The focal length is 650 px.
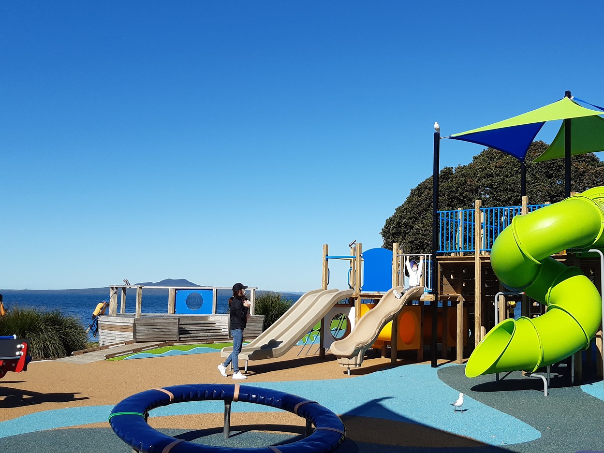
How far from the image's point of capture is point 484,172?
1646 inches

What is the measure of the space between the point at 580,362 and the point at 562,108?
5722 millimetres

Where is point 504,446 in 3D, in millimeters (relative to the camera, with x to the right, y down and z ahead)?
(2340, 2545, 7373)

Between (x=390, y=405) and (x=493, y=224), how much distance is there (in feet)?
20.9

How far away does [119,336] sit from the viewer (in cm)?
2265

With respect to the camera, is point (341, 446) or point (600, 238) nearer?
point (341, 446)

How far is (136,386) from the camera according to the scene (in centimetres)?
1233

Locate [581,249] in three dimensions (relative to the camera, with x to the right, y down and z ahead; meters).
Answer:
(5.68, 0.47, 12.80)

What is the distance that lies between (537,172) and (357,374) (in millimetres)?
31762

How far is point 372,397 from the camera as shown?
11119 mm

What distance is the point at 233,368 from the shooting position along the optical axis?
45.6ft

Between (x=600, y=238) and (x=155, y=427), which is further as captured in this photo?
(x=600, y=238)

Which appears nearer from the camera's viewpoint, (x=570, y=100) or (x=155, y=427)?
(x=155, y=427)

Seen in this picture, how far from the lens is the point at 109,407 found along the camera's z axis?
1002 centimetres

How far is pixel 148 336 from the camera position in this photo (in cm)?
2207

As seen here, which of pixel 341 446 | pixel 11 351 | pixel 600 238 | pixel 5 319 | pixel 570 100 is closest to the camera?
pixel 341 446

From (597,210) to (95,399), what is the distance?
9.37 metres

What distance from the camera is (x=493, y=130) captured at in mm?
16239

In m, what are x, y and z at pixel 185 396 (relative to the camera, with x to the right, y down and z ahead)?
(-1.31, 1.93, 7.62)

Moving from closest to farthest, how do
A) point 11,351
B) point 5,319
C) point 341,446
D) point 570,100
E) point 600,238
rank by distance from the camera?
point 341,446, point 11,351, point 600,238, point 570,100, point 5,319

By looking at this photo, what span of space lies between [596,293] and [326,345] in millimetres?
8695

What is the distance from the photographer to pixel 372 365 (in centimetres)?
1574

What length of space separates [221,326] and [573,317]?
14969 millimetres
